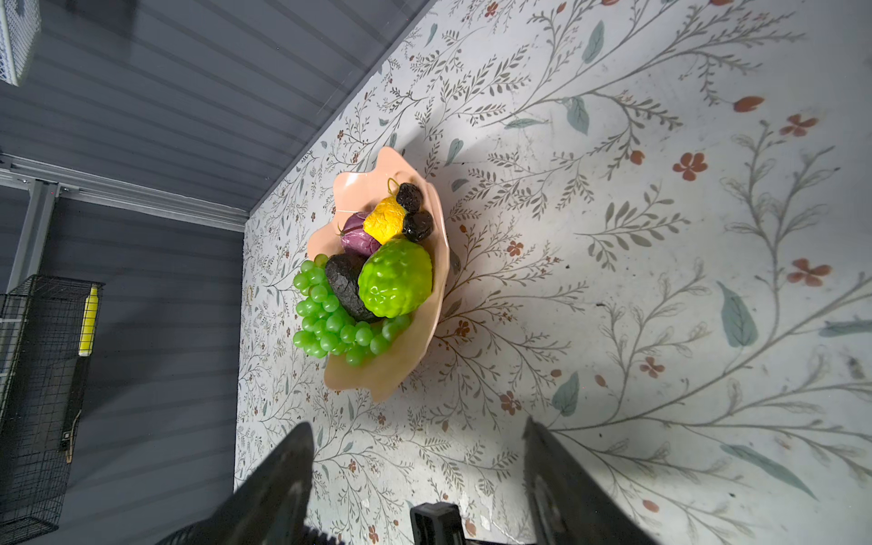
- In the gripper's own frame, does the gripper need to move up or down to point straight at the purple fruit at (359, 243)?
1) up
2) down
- 2
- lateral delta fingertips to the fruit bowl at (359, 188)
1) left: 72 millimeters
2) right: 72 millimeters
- 1
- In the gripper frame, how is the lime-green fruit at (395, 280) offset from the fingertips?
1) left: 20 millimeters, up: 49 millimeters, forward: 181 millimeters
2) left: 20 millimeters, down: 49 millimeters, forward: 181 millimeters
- 2
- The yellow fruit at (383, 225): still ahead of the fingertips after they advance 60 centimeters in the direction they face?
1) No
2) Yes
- 1
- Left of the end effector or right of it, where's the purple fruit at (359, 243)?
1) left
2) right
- 1
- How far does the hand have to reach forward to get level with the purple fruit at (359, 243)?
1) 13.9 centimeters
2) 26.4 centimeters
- 2
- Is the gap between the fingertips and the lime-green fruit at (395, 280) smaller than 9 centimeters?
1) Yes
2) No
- 2
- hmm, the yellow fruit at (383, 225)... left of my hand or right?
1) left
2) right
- 1
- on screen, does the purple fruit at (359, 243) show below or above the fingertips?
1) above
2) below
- 1
